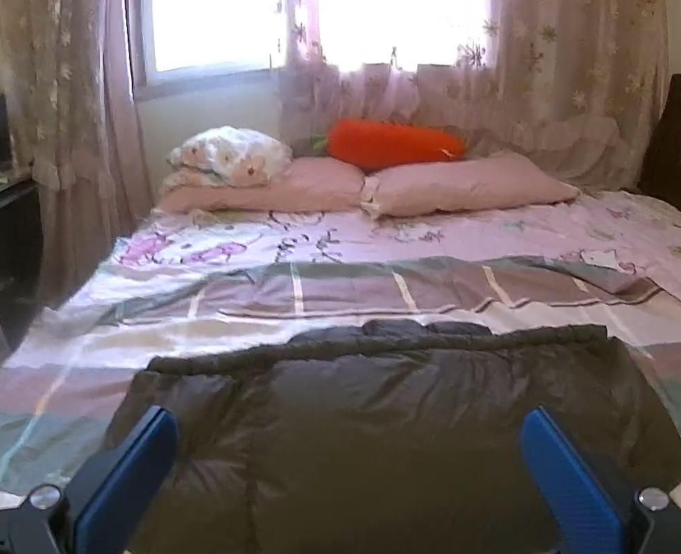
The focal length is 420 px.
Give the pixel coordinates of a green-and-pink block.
There isn't a green-and-pink block in this view.
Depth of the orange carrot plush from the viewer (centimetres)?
128.5 cm.
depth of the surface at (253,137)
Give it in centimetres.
117.1 cm.
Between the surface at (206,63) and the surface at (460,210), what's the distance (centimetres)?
103.4 cm.
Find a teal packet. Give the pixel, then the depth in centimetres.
This photo doesn't show any teal packet.
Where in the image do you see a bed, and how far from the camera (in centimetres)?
(26,402), 46.9 cm
